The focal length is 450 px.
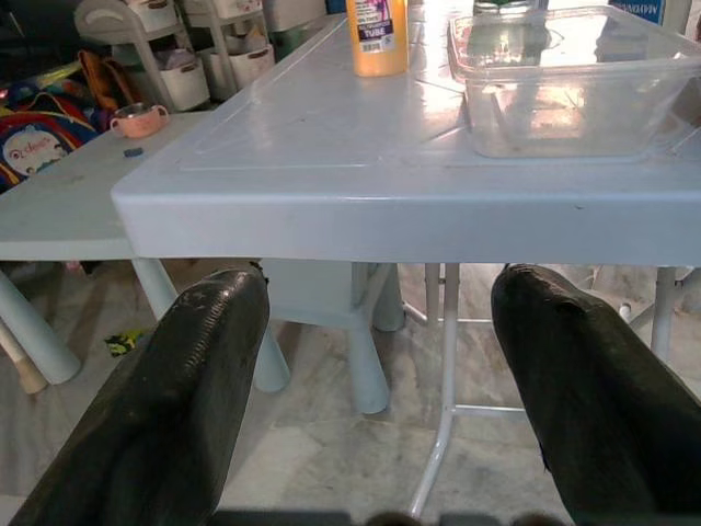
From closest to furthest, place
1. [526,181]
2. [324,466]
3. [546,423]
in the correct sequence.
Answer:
[546,423] < [526,181] < [324,466]

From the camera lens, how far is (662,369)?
0.206ft

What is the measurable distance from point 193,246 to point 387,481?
2.369ft

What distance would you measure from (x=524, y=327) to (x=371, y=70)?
394mm

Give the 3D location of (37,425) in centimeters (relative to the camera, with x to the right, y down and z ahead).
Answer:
(-72.5, 37.8, 102.3)

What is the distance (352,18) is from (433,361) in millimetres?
794

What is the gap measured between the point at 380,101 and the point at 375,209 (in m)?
0.169

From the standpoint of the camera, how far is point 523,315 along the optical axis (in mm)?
87

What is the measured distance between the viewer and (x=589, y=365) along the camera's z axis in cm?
6.5

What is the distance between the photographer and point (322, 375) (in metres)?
1.041

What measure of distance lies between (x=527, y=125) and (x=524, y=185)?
0.044 meters

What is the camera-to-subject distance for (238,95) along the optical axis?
43.8cm

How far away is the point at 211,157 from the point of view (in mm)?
305

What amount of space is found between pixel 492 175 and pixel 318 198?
9.3 cm

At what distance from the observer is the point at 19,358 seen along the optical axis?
3.531 ft

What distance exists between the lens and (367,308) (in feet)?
2.773

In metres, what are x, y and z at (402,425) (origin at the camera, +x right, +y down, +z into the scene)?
(0.099, 0.339, 0.920)

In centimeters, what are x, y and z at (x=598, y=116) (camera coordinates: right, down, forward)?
(12.7, -7.5, 23.2)

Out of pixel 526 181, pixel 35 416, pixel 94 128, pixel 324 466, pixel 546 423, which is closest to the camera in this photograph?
pixel 546 423

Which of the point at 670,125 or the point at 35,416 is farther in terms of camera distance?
the point at 35,416

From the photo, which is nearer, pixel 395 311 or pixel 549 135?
pixel 549 135

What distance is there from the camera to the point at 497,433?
88.6 centimetres
